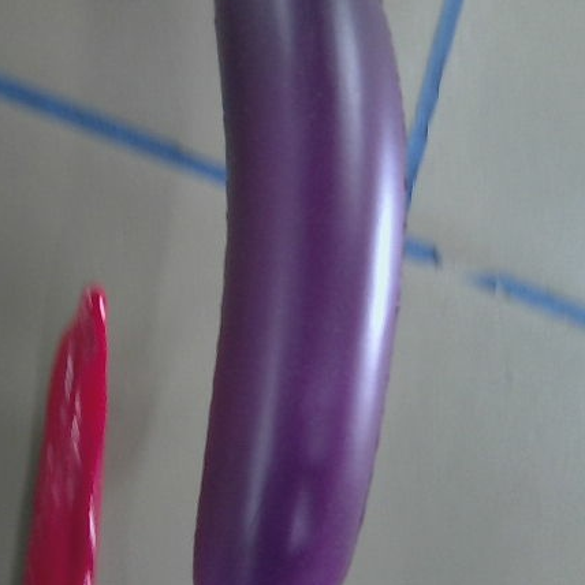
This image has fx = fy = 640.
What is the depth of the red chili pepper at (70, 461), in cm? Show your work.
Actual span ≈ 2.4 cm
Edge pixels: (40, 459), (101, 464)
Apparent span = √((101 - 40)² + (464 - 459)²) = 61 px
Depth = focal length · actual span / apparent span = 640 · 2.4 / 61 = 25.2 cm
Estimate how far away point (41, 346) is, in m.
0.274
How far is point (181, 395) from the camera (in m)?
0.281
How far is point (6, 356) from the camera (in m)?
0.271
